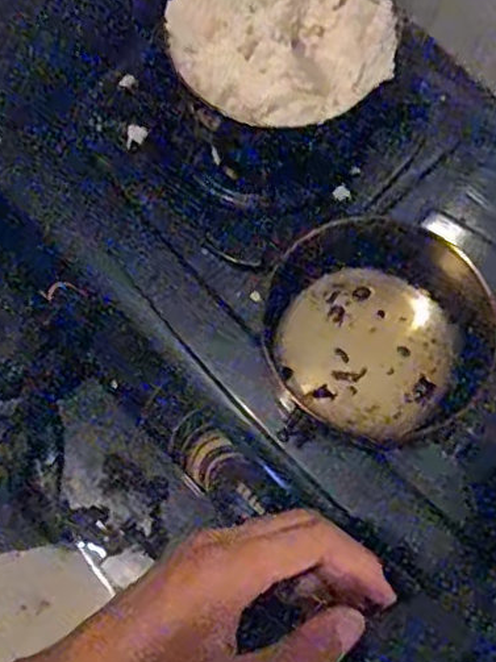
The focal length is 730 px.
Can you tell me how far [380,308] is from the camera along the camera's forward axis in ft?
1.752

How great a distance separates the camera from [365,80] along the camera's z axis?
485 millimetres

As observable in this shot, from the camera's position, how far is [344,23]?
1.630 ft

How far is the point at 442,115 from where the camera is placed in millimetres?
583

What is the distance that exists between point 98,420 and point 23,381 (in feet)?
0.244

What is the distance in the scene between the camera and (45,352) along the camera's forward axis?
606 millimetres

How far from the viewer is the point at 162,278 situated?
1.955ft

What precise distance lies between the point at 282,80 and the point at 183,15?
8.8 cm

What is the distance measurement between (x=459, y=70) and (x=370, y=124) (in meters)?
0.092

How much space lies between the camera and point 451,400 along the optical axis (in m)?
0.517

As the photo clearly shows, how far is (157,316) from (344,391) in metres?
0.174

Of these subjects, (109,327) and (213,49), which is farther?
(109,327)

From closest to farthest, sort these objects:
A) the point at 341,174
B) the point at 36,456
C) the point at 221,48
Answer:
1. the point at 221,48
2. the point at 341,174
3. the point at 36,456

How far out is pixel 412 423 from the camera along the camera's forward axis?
1.684ft

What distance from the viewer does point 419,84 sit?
58.4 cm

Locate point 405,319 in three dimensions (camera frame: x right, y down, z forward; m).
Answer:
(0.111, -0.008, 0.531)

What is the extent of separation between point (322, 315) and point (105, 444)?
0.225 meters

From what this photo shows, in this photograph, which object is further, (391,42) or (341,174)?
(341,174)

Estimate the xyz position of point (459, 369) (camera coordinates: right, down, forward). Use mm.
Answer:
(145, 26, 517)

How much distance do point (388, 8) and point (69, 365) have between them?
36.5 cm

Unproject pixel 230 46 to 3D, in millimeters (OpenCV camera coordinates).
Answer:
(-12, -189, 485)

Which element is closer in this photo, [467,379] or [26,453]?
[467,379]

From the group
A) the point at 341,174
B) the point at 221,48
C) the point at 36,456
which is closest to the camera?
the point at 221,48
